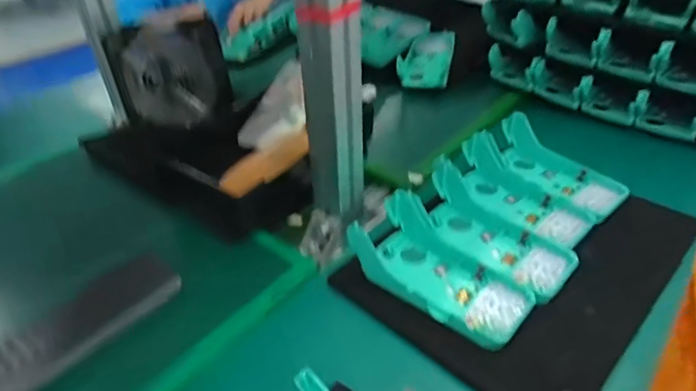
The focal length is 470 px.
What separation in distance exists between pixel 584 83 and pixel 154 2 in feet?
3.856

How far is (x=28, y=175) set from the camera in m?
0.736

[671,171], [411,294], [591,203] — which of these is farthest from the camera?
[671,171]

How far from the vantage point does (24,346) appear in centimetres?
50.8

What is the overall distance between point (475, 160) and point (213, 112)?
0.391 metres

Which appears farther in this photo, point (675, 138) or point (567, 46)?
point (567, 46)

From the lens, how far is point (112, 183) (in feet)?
2.172

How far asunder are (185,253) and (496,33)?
0.662m

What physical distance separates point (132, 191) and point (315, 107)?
0.341 m

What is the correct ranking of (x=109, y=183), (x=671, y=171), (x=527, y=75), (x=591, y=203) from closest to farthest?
(x=591, y=203)
(x=109, y=183)
(x=671, y=171)
(x=527, y=75)

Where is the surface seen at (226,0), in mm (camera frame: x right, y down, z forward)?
(-376, -601, 1449)

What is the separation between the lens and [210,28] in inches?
26.59

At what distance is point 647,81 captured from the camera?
0.738m

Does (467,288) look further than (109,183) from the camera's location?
No

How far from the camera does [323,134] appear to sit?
45.2 cm

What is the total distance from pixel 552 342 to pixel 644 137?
20.05 inches

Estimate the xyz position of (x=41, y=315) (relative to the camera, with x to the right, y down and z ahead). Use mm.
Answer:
(-366, 143, 537)

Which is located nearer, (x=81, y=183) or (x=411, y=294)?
(x=411, y=294)

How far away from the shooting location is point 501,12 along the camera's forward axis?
828mm

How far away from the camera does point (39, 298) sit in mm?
555

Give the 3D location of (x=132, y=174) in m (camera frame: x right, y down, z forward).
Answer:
(-0.308, -0.029, 0.655)

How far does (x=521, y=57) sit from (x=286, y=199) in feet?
1.712

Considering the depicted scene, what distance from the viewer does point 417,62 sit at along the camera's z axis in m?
0.908
